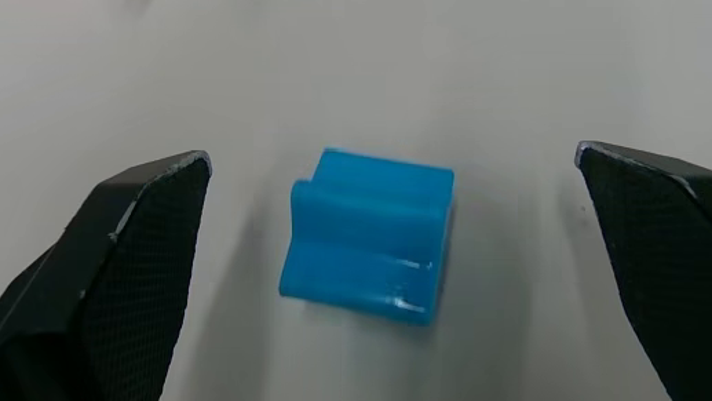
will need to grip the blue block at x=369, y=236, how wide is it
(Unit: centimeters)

3.1 cm.

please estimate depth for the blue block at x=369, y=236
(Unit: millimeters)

105 mm.

